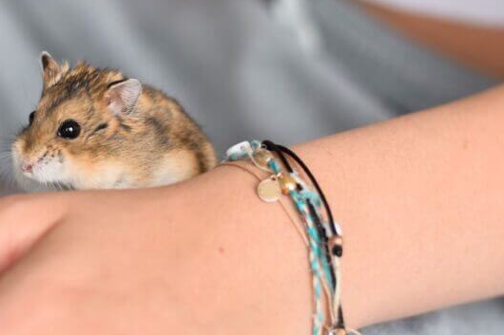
Q: Find the distance between the beaded bracelet @ (323,269) and the camera. Report lengths in millimetres. Format: JSON
A: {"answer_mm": 359}
Q: Does the spot at pixel (317,20) or the spot at pixel (201,320) sit farther from the camera? Format: JSON
A: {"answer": "spot at pixel (317,20)"}
Q: i need the depth for the hamster
Report lengths in millimetres. Format: JSON
A: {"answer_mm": 378}
